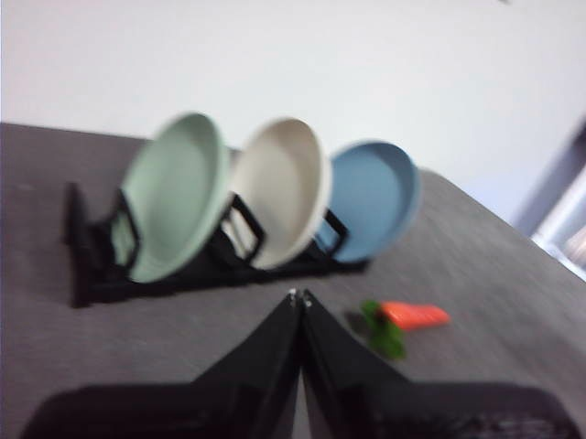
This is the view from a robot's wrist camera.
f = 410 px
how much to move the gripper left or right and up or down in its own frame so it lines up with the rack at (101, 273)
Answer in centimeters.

The alignment correction needed for the rack at (101, 273) in the tool frame is 21.5 centimeters to the left and 14.1 centimeters down.

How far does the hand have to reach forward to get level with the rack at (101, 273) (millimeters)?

The approach depth from the fingertips to the rack at (101, 273) is about 288 millimeters.

